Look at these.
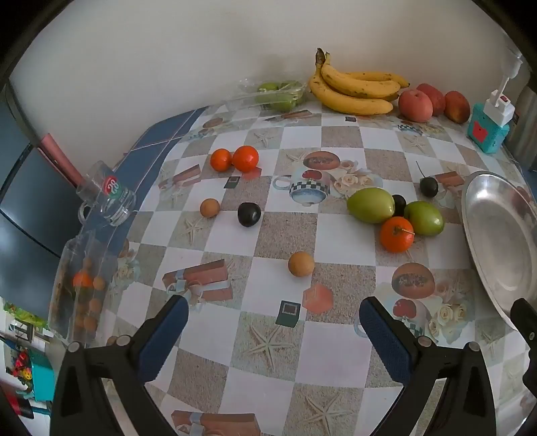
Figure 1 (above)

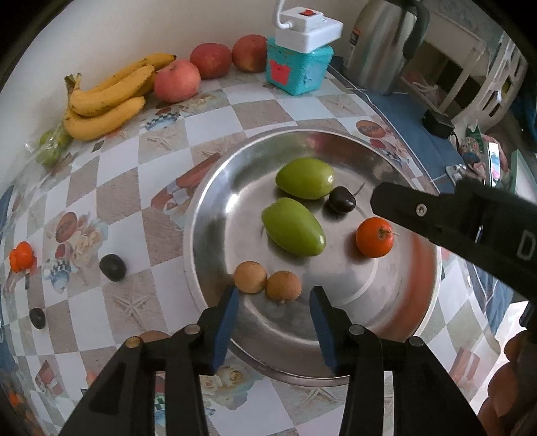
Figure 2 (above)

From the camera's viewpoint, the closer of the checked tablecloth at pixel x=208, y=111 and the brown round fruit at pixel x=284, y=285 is the brown round fruit.
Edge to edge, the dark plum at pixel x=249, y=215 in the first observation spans 2.8 cm.
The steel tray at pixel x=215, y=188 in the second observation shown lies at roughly 16.4 cm from the camera.
